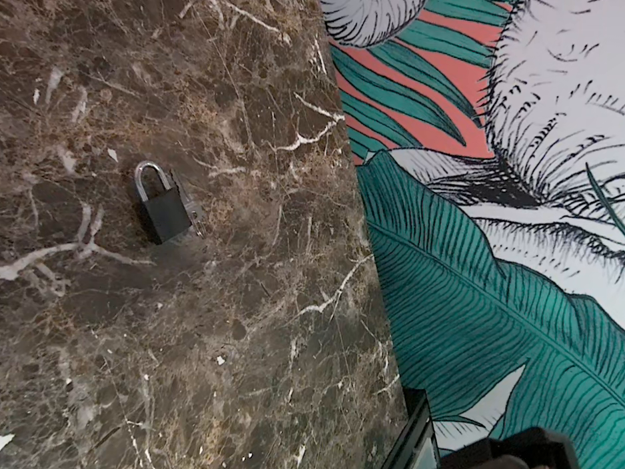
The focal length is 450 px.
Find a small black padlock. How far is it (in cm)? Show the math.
Position in the image: (162, 208)
Endpoints: (143, 161), (173, 237)
Size in pixels = sqrt((173 - 143)**2 + (237 - 161)**2) = 82 px
True size ~ 5.4 cm
Depth = focal length * true size / size in pixels = 450 * 5.4 / 82 = 29.6 cm
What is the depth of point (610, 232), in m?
0.551
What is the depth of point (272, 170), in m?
0.436
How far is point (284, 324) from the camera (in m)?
0.427
